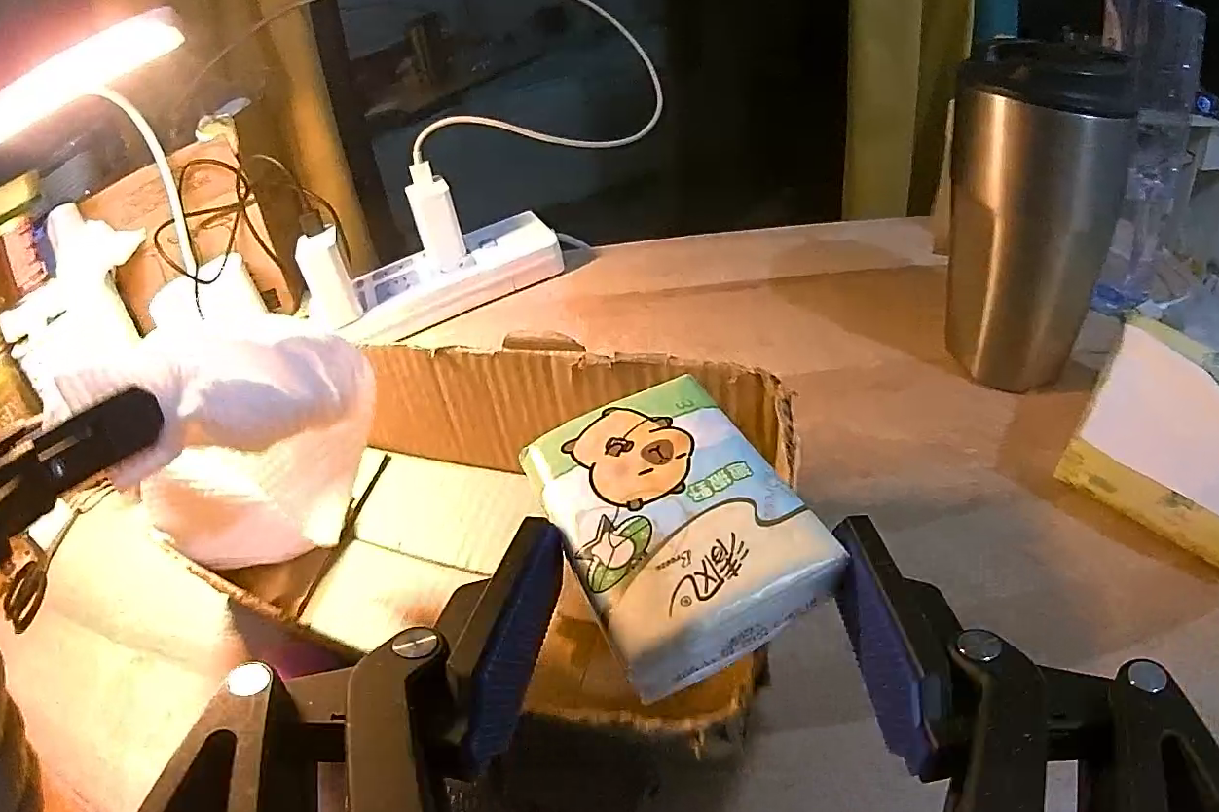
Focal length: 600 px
Which direction, right or left as seen by the camera, moves the tissue pack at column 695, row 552 horizontally farther from the power strip? Right.
If the tissue pack shifted slightly left in the frame, would the horizontal distance between the tissue pack and the power strip shrink? Yes.
A scan reads the image's pixels row by row starting from the bottom. Which does it reach first, the tissue pack or the power strip? The tissue pack.
Scanning upward from the bottom edge of the image, which of the power strip or the tissue pack do you hit first? The tissue pack.
Which statement about distance from the camera is true: the power strip is nearer or the tissue pack is nearer? The tissue pack is nearer.
If the power strip were picked up and set down right beside the tissue pack, would it have moved mostly away from the camera or toward the camera? Toward the camera.
